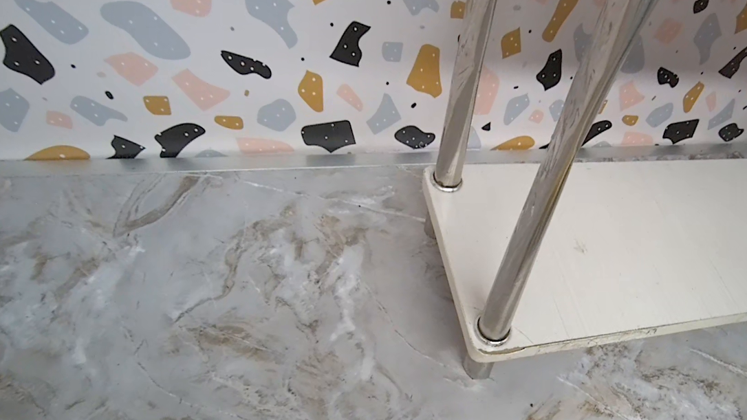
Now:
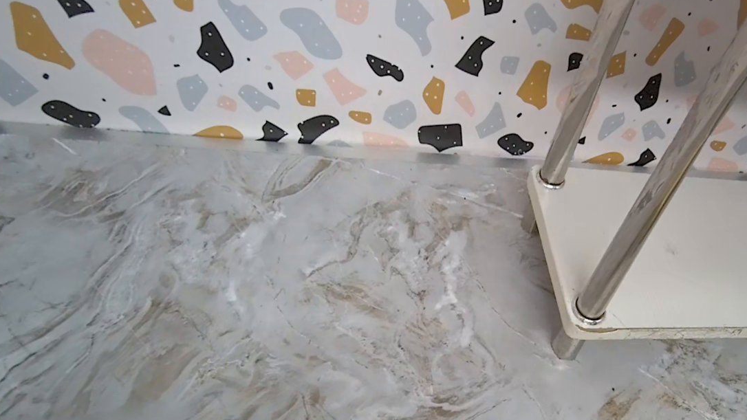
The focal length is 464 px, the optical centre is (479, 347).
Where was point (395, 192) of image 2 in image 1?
[278, 207]
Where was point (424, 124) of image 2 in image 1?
[307, 123]
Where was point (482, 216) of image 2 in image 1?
[380, 225]
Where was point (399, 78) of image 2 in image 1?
[266, 74]
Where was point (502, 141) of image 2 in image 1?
[400, 135]
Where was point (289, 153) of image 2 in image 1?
[148, 172]
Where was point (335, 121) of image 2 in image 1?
[200, 129]
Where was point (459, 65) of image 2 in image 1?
[334, 56]
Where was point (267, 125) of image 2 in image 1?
[116, 140]
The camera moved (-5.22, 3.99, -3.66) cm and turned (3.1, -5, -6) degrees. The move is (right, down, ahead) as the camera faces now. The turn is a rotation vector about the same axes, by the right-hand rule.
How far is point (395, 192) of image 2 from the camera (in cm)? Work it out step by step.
Same point in image 1: (278, 207)
Lens distortion: small, but non-square pixels can throw off triangulation
Depth ≈ 52.2 cm
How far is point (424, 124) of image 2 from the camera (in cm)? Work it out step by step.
Same point in image 1: (307, 123)
Lens distortion: small, but non-square pixels can throw off triangulation
Depth ≈ 56.4 cm
